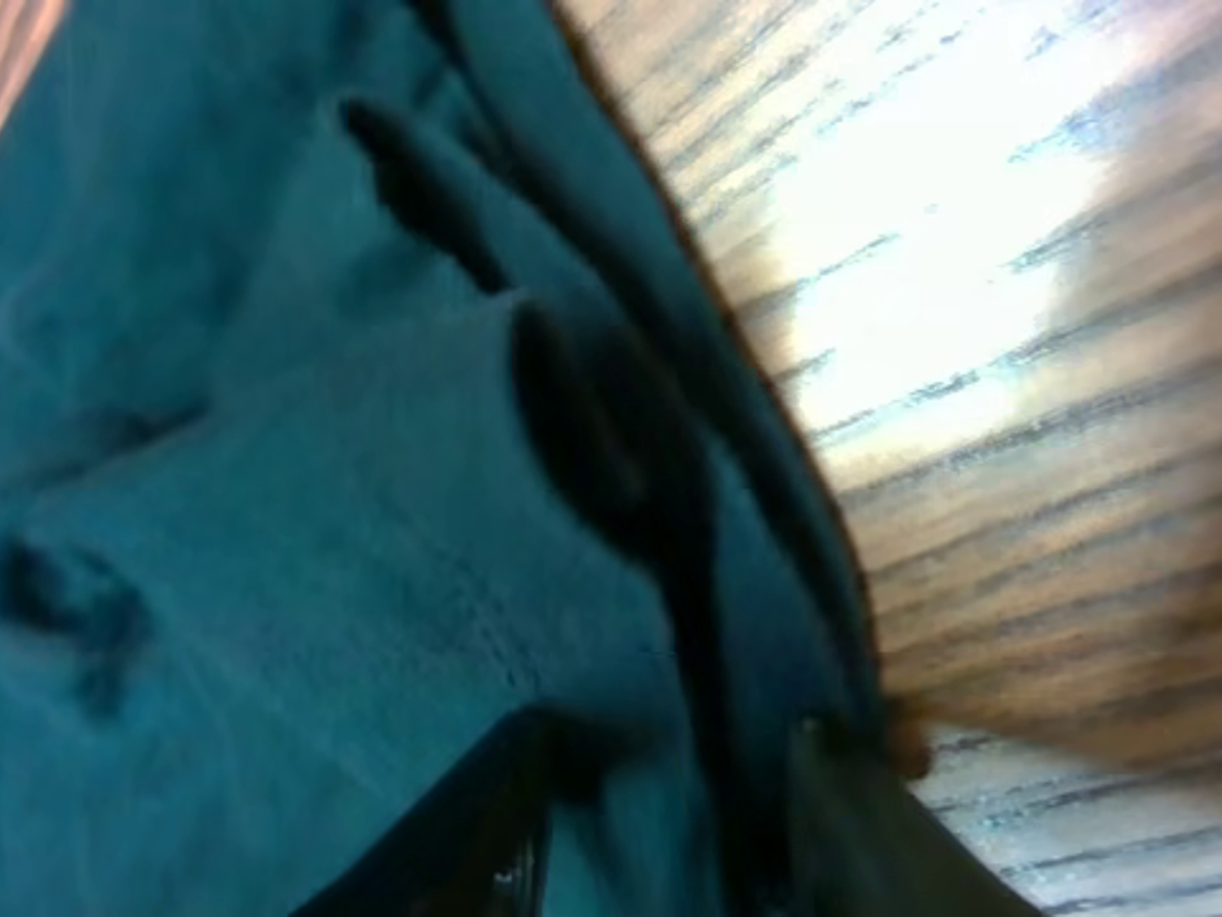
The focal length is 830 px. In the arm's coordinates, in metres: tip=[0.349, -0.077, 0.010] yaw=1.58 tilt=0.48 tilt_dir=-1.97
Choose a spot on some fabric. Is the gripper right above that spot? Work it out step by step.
Fabric: at (337, 480)
Spot straight below the gripper: (675, 746)
Gap right in the picture ~ -0.053 m
Gap up in the picture ~ 0.024 m
Picture right, in the arm's axes = (cos(yaw), sin(yaw)) = (cos(1.58), sin(1.58)) = (-0.009, 1.000)
Picture up, in the arm's axes = (-sin(yaw), cos(yaw)) = (-1.000, -0.009)
Move = gap right * picture right + gap up * picture up = -0.053 * (-0.009, 1.000) + 0.024 * (-1.000, -0.009) = (-0.024, -0.053) m
Target = tip + move = (0.349, -0.077) + (-0.024, -0.053) = (0.325, -0.130) m
Distance to move = sqrt((-0.024)**2 + (-0.053)**2) = 0.058 m
Lined up (within 0.02 m)? 0.058 >= 0.02, so no
